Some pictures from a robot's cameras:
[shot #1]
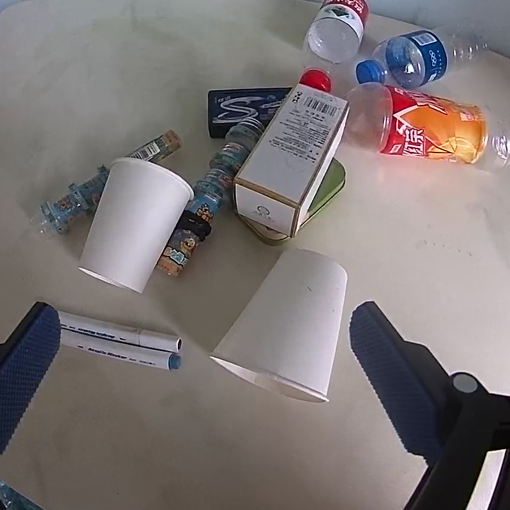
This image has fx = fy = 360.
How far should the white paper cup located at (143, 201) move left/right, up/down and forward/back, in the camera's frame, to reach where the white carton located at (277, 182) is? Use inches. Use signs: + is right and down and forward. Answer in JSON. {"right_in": 3.5, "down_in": -0.4, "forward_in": -0.9}
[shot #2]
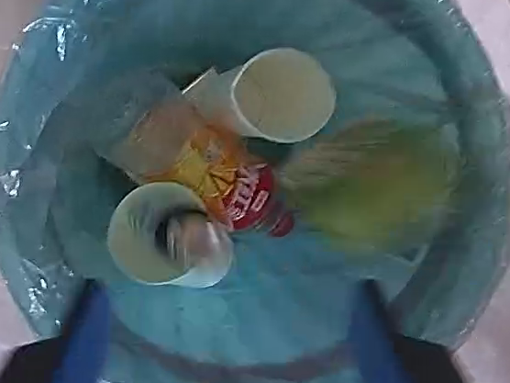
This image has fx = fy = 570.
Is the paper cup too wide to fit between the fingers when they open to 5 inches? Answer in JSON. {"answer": false}
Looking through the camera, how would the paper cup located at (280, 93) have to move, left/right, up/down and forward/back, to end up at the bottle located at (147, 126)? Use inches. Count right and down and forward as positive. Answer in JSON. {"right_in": -3.5, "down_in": 1.0, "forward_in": -0.8}
